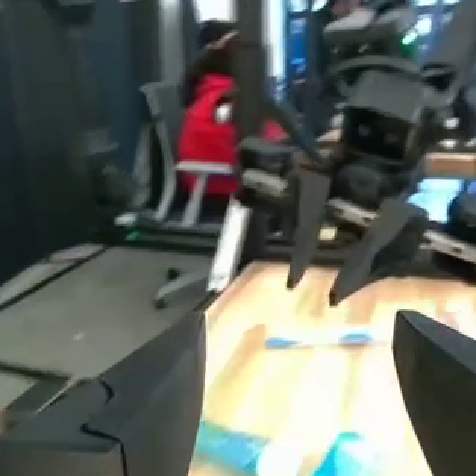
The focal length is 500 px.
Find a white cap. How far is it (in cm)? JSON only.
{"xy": [281, 457], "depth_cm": 32.9}
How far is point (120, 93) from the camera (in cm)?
339.0
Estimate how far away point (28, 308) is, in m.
2.446
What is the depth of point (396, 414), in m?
0.396
